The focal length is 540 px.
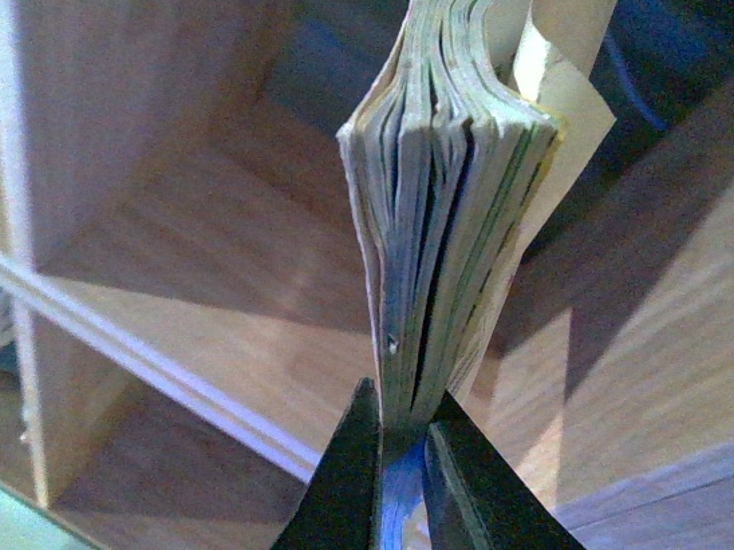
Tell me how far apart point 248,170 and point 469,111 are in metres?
0.421

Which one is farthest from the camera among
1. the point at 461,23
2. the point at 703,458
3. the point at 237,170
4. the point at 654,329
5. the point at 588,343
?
the point at 237,170

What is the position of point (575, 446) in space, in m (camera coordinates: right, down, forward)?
(0.118, 0.098, 0.305)

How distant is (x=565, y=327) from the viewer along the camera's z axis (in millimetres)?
415

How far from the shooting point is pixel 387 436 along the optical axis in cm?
9.0

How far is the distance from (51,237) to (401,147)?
0.334 meters

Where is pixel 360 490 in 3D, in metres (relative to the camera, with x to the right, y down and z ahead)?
(-0.001, 0.028, 0.070)

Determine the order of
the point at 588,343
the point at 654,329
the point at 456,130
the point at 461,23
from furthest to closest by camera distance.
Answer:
the point at 588,343
the point at 654,329
the point at 461,23
the point at 456,130

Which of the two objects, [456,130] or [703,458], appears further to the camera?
[703,458]

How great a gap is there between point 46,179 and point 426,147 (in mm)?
302

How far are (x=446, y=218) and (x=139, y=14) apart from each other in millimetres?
298

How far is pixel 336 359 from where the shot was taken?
0.383m

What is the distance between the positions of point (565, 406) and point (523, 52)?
290mm

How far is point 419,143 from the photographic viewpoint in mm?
69

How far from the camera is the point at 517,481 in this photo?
7.3 centimetres

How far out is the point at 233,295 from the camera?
0.382m

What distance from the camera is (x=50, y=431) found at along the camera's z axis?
0.549 m

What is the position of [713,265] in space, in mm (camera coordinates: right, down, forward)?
(193, -5, 300)

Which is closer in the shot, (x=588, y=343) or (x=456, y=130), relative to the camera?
(x=456, y=130)

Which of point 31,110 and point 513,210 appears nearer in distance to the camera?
point 513,210

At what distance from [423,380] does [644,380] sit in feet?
0.829

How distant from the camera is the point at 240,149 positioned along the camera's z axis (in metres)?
0.483

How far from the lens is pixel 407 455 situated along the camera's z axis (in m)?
0.092
